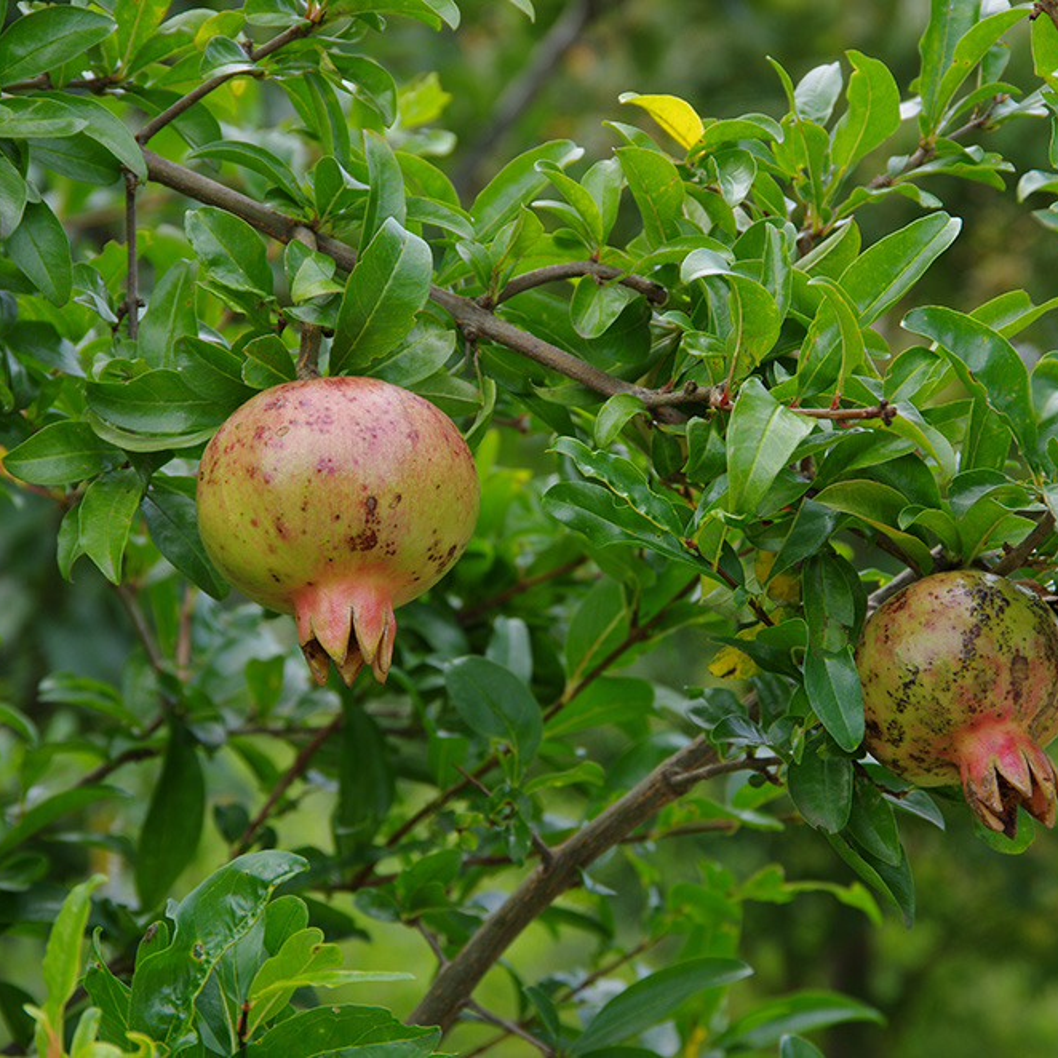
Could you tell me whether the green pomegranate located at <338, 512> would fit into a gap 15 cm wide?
Yes.
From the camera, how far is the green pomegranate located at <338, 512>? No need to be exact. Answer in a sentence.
The range from the camera to the green pomegranate located at <338, 512> is 56 cm.
